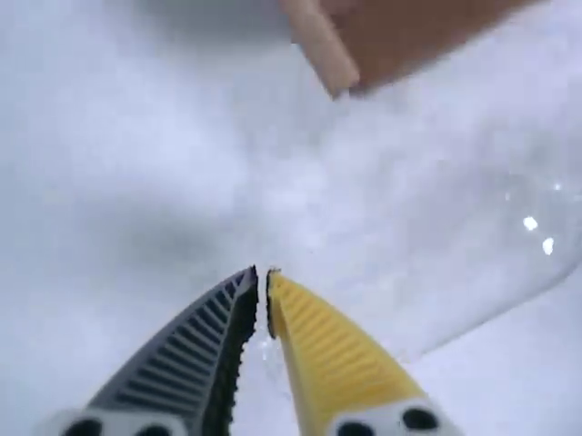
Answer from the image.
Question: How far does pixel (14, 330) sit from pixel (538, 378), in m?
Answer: 0.220

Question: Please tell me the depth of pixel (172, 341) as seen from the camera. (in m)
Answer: 0.096

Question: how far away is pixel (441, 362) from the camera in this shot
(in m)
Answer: 0.176

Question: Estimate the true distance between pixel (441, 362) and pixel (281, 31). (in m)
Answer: 0.145

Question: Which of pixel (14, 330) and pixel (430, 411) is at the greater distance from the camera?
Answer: pixel (14, 330)

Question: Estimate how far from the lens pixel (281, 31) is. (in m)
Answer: 0.113

